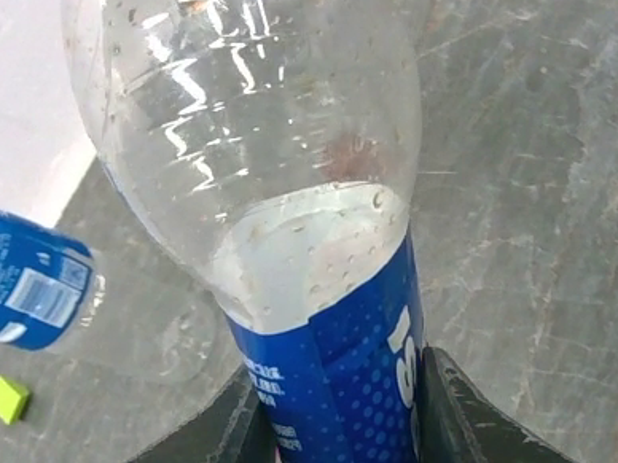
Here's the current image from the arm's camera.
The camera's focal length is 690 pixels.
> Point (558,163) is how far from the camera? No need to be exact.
about 13 inches
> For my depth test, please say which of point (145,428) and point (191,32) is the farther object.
point (145,428)
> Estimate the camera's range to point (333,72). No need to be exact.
about 4 inches
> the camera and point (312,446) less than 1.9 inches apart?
no
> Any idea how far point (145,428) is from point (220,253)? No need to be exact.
about 15 inches
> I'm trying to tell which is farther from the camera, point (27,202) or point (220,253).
point (27,202)
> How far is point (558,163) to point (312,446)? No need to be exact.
about 10 inches
